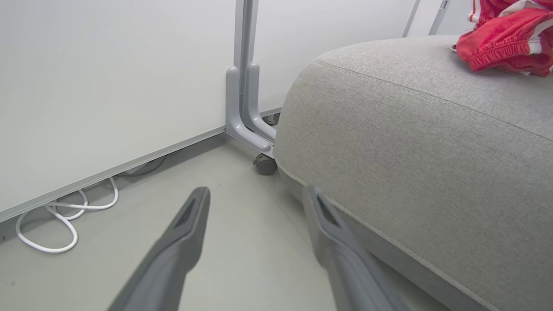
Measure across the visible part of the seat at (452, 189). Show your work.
True size ≈ 33.6 cm
Edge pixels: (417, 284), (496, 71)
Size in the image = √((496 − 417)² + (284 − 71)²) = 227 px
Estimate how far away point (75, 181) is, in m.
0.48
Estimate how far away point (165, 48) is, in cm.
48.6
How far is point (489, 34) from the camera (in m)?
0.30
